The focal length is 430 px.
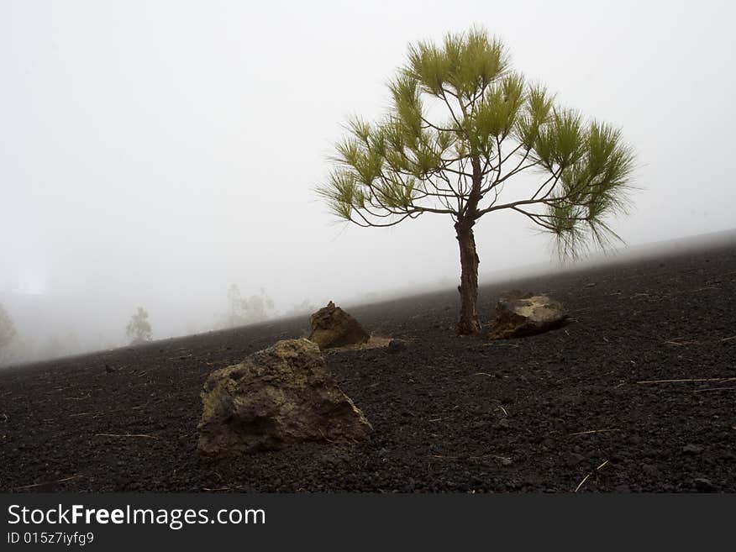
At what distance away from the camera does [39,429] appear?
2929mm

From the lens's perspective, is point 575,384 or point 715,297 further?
point 715,297

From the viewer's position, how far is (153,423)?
2875 mm

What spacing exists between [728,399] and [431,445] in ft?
4.63

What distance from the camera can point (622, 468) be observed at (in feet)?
5.38

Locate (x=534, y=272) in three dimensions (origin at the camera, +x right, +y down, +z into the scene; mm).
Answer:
(7545, -148, 19500)

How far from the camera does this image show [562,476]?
1.65 meters

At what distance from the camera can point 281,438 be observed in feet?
6.93

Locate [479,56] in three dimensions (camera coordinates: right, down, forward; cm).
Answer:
(118, -232, 456)

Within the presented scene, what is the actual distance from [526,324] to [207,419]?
2.95m

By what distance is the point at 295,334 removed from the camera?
6984 mm

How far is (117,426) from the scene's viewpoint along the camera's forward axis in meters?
2.89

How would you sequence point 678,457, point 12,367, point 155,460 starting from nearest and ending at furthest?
point 678,457
point 155,460
point 12,367

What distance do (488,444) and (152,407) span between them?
2.60 m

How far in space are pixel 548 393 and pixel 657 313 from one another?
6.54ft

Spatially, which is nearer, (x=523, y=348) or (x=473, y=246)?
(x=523, y=348)

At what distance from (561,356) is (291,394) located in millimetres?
2052

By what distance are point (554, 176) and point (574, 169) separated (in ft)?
0.70

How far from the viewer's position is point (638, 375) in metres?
2.55

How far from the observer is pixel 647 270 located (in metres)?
7.55

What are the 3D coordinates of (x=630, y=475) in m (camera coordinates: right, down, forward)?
(0.97, 0.74, 1.58)

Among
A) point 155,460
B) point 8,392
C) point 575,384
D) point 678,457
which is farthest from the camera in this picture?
point 8,392
